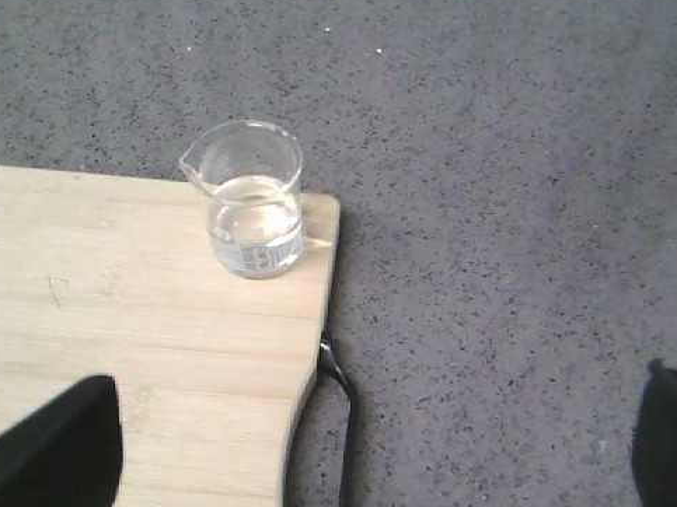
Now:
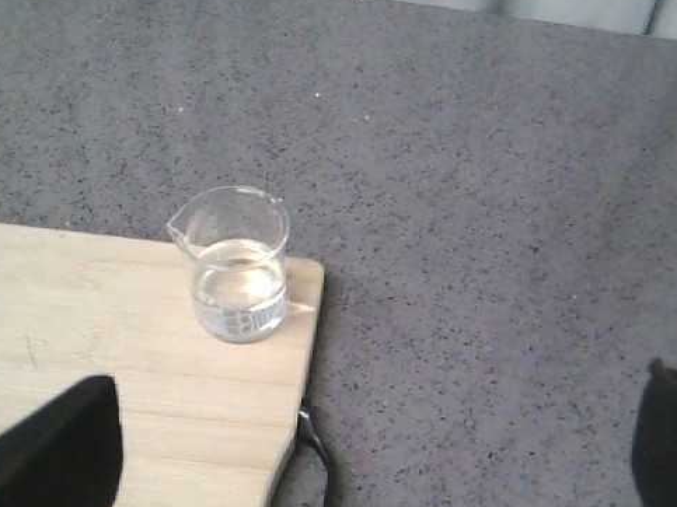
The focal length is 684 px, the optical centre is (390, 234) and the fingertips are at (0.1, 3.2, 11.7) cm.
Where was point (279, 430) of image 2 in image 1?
[301, 362]
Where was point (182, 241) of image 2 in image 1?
[195, 178]
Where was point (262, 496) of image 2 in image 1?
[287, 425]
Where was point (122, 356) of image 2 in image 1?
[143, 293]
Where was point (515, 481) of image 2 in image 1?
[535, 407]
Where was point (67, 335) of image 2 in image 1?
[88, 274]
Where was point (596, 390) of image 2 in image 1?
[617, 318]
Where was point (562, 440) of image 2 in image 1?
[583, 367]
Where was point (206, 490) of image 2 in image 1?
[231, 420]
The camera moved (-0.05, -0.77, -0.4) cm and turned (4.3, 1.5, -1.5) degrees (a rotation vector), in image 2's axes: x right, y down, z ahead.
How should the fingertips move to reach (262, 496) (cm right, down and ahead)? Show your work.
Match in image 1: (287, 425)
Lens distortion: small, but there's too little parallax to triangulate reliably
Depth ≈ 27.7 cm
Right of the camera = (x - centre x) * depth / focal length = (262 - 390) * 27.7 / 684 = -5.2 cm
Down from the camera = (y - centre y) * depth / focal length = (496 - 234) * 27.7 / 684 = 10.6 cm
From the fingertips = (right, down, depth) - fingertips = (-5.2, 10.6, 27.7) - (0.1, 3.2, 11.7) = (-5.3, 7.4, 16.0) cm
Would the fingertips close on that exact spot? no
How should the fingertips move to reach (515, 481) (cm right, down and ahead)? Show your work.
Match in image 1: (535, 407)
Lens distortion: small, but there's too little parallax to triangulate reliably
Depth ≈ 31.0 cm
Right of the camera = (x - centre x) * depth / focal length = (515 - 390) * 31.0 / 684 = 5.7 cm
Down from the camera = (y - centre y) * depth / focal length = (481 - 234) * 31.0 / 684 = 11.2 cm
From the fingertips = (right, down, depth) - fingertips = (5.7, 11.2, 31.0) - (0.1, 3.2, 11.7) = (5.6, 8.0, 19.3) cm
Would the fingertips close on that exact spot? no
